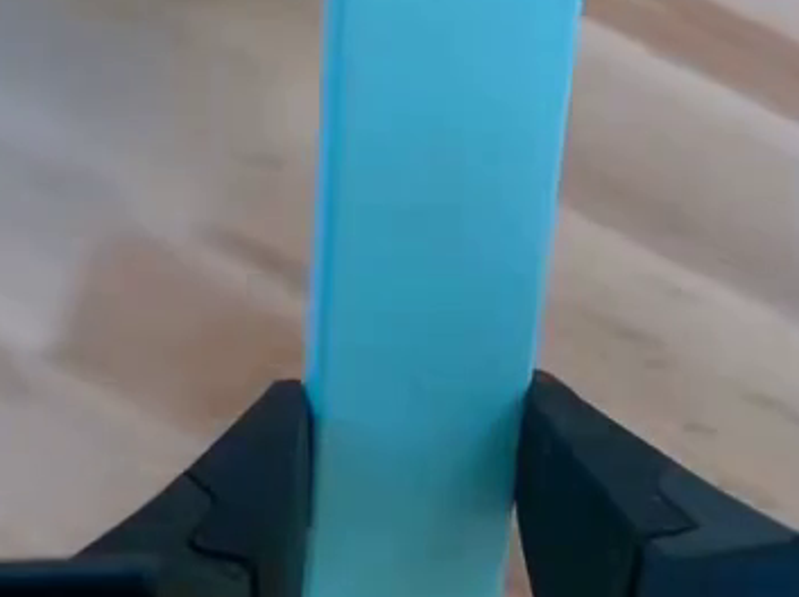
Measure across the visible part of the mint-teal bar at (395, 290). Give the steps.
Physical size ≈ 2.9 cm
Endpoints: (314, 284), (540, 303)
Size in pixels = √((540 - 314)² + (303 - 284)²) = 227 px
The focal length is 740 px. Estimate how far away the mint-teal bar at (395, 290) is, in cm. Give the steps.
Depth = focal length · physical size / size in pixels = 740 · 2.9 / 227 = 9.5 cm
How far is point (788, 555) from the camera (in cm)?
4.1
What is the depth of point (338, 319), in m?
0.094
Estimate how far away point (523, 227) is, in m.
0.093
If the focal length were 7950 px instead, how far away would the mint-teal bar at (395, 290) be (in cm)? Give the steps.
Depth = focal length · physical size / size in pixels = 7950 · 2.9 / 227 = 101.6 cm
